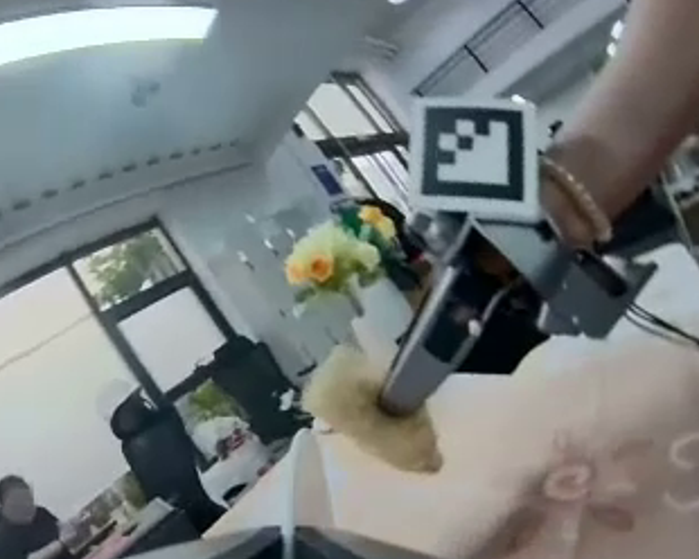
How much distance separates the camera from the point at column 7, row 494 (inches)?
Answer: Its depth is about 35.5 inches.
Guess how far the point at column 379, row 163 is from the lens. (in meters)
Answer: Approximately 4.164 meters.
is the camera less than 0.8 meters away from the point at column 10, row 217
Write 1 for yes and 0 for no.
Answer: 0
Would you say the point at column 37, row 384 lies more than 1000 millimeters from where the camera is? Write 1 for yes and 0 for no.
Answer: 1
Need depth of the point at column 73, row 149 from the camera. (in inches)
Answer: Depth: 76.1 inches.
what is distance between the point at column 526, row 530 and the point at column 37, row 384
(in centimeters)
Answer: 283.5 centimeters
